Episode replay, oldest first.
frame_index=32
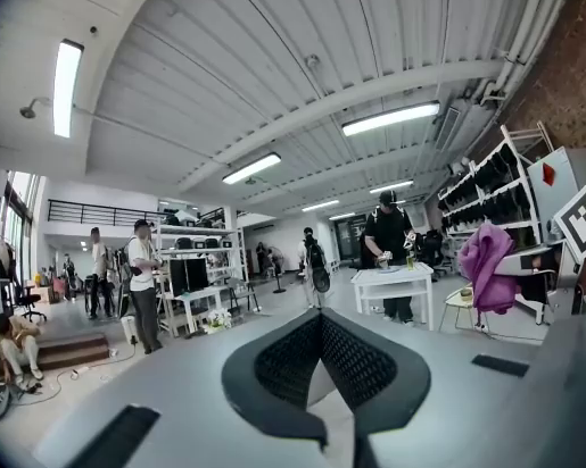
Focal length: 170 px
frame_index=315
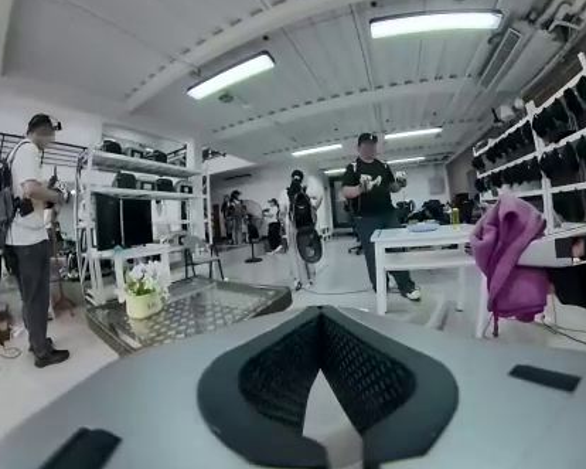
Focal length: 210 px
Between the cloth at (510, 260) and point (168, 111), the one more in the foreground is the cloth at (510, 260).
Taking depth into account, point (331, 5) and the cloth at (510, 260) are 2.21 m apart.
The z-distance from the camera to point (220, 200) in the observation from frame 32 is 4.53 m.
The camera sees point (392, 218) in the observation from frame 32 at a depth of 1.91 m.
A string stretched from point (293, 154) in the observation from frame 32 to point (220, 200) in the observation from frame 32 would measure 2.58 m.
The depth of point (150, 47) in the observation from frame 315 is 1.65 m.
